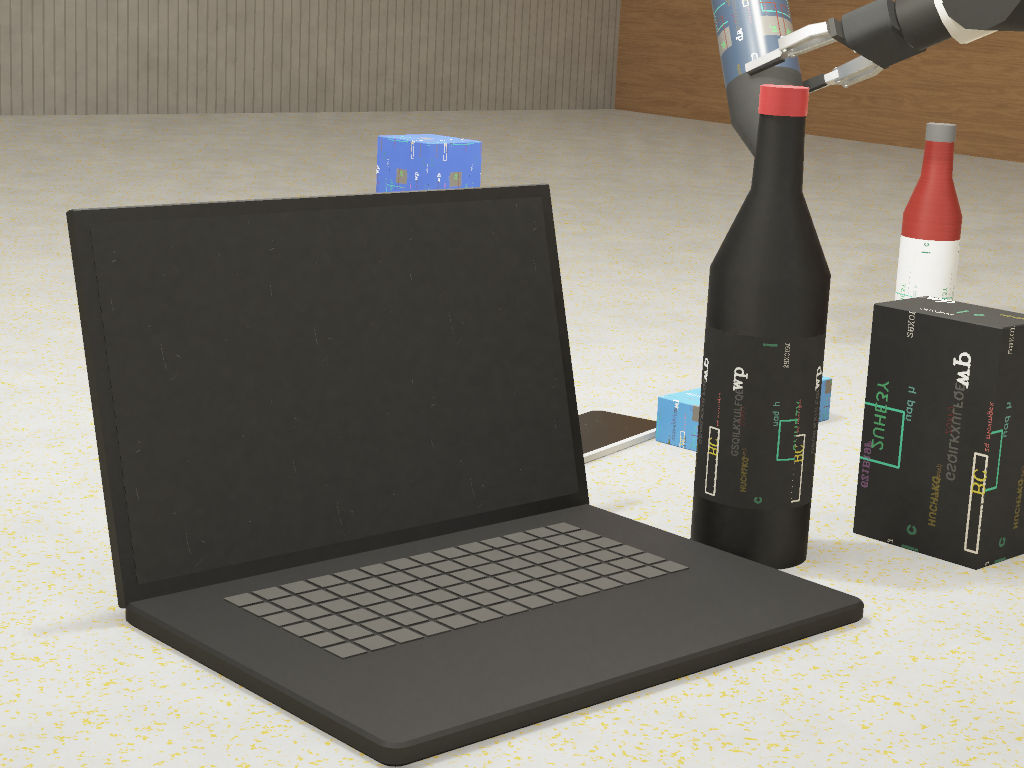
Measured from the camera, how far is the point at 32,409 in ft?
4.868

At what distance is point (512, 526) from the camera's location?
1194 mm

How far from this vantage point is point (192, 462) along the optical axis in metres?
1.051

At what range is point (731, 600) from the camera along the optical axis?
1072 mm

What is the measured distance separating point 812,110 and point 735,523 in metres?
3.550

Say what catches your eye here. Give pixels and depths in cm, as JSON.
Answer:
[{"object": "laptop", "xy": [384, 470], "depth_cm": 114.1}]

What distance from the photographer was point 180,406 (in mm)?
1048

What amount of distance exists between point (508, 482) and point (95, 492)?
0.290 meters

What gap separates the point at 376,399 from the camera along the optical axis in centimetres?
114.0

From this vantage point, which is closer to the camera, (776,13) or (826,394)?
(826,394)

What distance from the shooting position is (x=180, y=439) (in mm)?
1047

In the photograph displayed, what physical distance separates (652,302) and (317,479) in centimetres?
105.3

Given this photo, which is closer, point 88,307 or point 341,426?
point 88,307

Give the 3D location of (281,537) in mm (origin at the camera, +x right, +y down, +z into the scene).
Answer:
(-136, 91, 1087)

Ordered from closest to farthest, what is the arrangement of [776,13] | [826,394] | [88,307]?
[88,307] → [826,394] → [776,13]

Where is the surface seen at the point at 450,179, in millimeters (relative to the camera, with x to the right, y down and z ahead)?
(-59, -195, 1754)

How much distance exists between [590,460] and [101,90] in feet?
9.909

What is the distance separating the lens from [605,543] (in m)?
1.164
